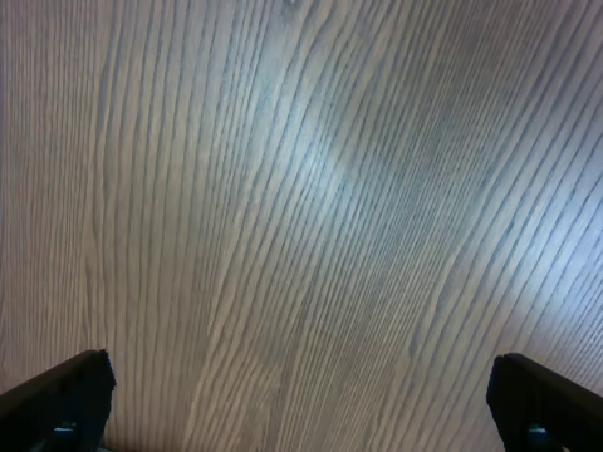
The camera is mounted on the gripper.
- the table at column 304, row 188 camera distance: 30 centimeters
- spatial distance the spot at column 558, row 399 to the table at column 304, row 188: 24 centimeters
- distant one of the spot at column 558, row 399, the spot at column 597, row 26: the spot at column 597, row 26
